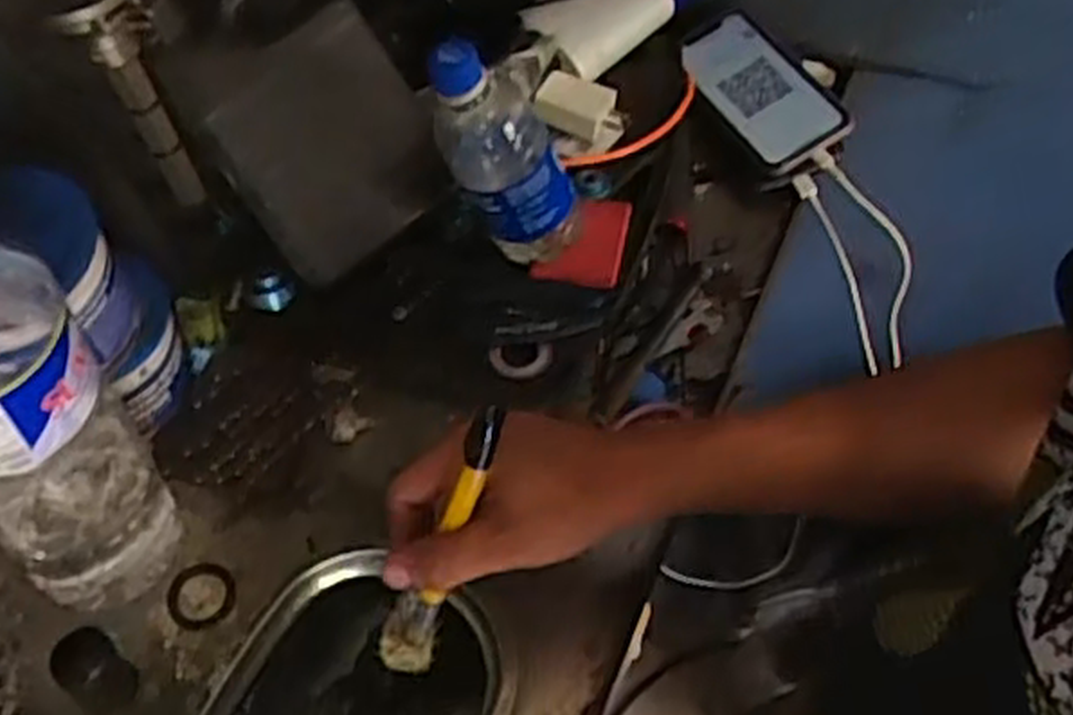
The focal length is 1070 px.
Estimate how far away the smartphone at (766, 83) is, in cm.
83.3
